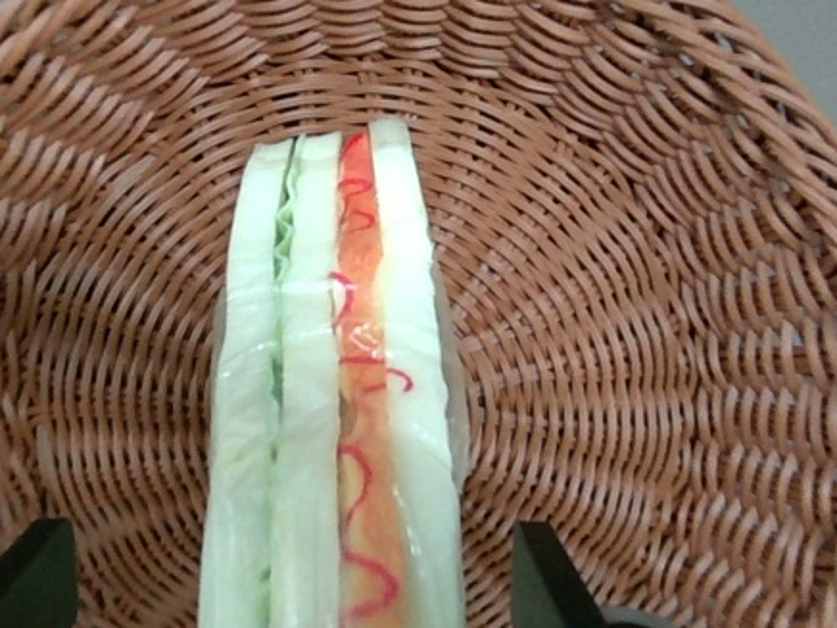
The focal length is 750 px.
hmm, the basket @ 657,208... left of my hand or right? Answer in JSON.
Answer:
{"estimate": "right"}
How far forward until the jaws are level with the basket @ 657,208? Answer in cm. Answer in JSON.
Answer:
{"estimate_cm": 8.1}
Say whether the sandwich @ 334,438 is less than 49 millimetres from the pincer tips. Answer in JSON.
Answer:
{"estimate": true}
